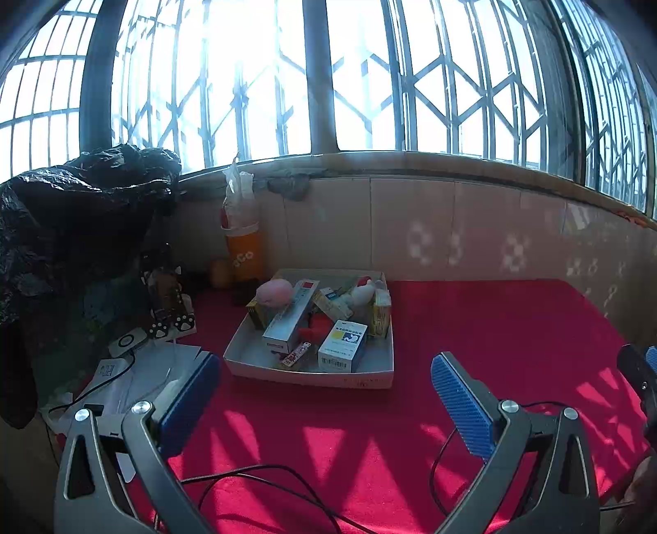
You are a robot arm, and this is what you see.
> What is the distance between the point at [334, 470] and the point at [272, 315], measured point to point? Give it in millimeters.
284 mm
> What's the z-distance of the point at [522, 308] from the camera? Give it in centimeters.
45.9 cm
